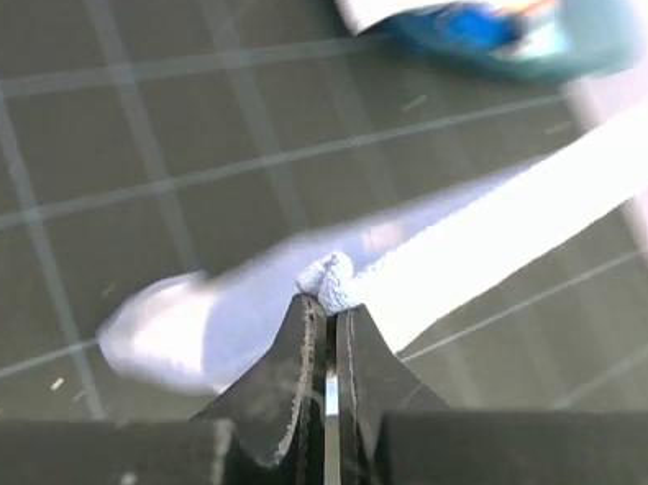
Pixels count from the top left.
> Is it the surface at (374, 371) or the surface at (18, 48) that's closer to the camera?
The surface at (374, 371)
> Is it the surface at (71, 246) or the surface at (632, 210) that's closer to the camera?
The surface at (71, 246)
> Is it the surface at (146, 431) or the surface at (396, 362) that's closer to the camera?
The surface at (146, 431)
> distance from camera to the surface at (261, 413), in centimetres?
Approx. 8.0 centimeters
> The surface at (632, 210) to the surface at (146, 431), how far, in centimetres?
Approx. 88.4 centimeters
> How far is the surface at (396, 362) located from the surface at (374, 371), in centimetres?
Approx. 0.5 centimeters
